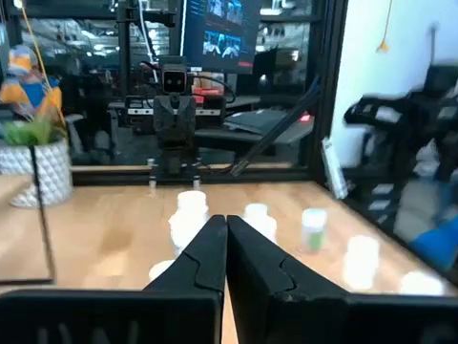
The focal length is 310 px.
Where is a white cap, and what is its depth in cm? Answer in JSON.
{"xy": [314, 216], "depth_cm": 45.7}
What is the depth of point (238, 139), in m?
1.057
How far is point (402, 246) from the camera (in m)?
0.492
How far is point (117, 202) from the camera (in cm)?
67.3
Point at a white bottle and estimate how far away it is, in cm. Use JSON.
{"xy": [189, 219], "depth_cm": 38.5}
